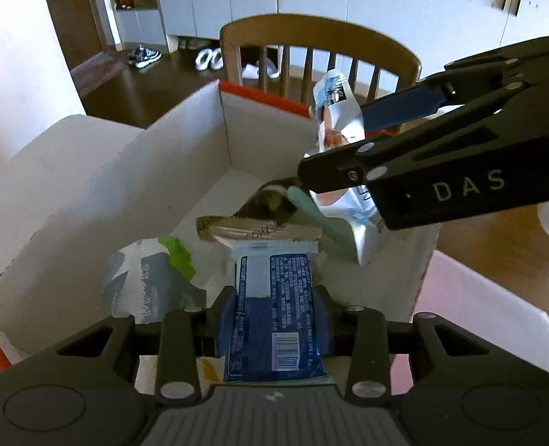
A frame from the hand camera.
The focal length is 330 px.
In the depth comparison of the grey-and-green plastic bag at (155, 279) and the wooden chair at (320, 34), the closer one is the grey-and-green plastic bag.
